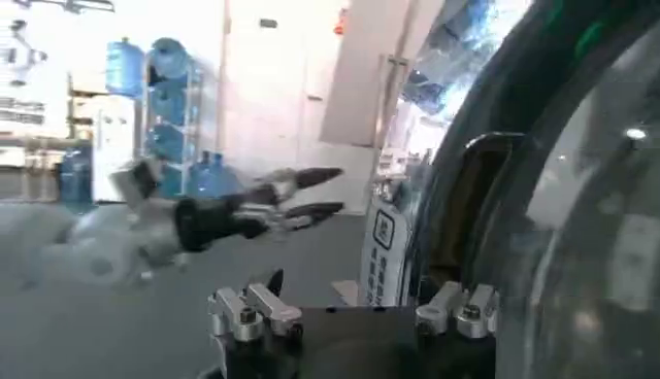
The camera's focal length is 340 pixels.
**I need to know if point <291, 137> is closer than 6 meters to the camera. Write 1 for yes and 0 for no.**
1

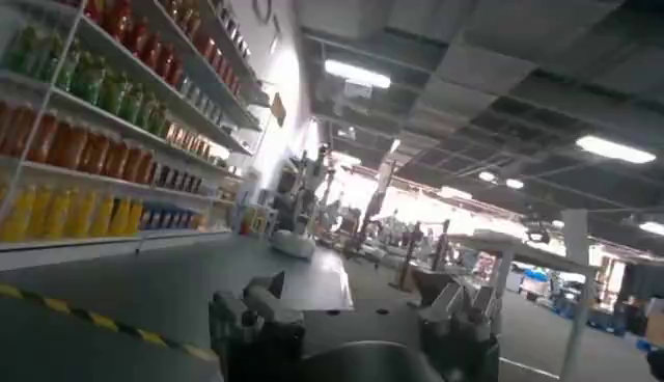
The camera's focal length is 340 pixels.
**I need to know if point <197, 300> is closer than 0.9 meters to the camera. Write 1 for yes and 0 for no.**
0

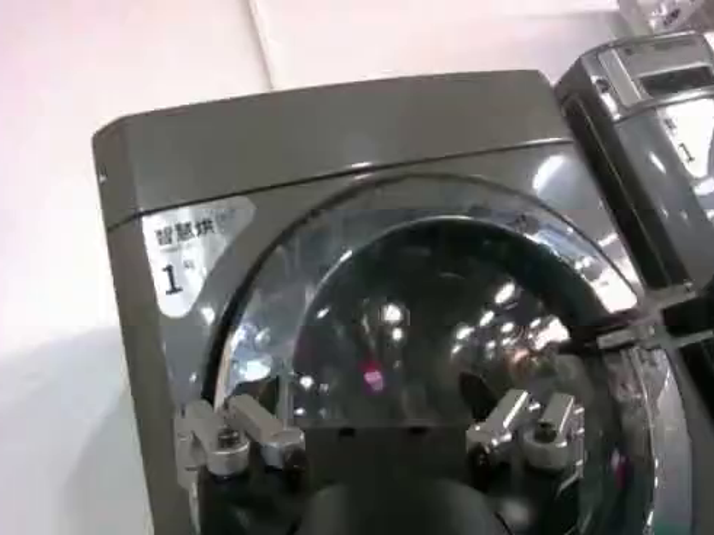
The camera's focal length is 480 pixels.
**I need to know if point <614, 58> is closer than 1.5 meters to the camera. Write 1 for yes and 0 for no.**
1

